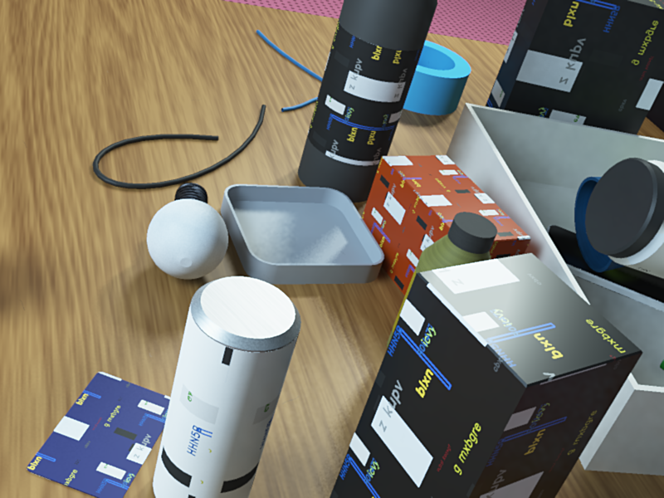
Input: Is the camera more than 0.8 meters away from the surface at (505, 402)? Reply YES or NO.
Output: NO
Input: How far is the can at (226, 388) from where the picture was taken? No need to be exact.
Output: 0.40 meters
Input: Would you say the tray at (300, 235) lies more than 0.5 meters from where the camera is? Reply YES or NO.
Output: YES
Input: From this vantage point, how far off is the surface at (465, 344)? No need to be exact.
Output: 0.34 meters
Input: The surface at (559, 25) — depth? No need to be exact.
Output: 0.84 meters
Input: Can you see whether the surface at (488, 244) or the surface at (346, 36) is farther from the camera?
Output: The surface at (346, 36)
Input: Looking at this photo, would you say the surface at (202, 253) is nearer to the camera than the surface at (322, 43)? Reply YES or NO.
Output: YES
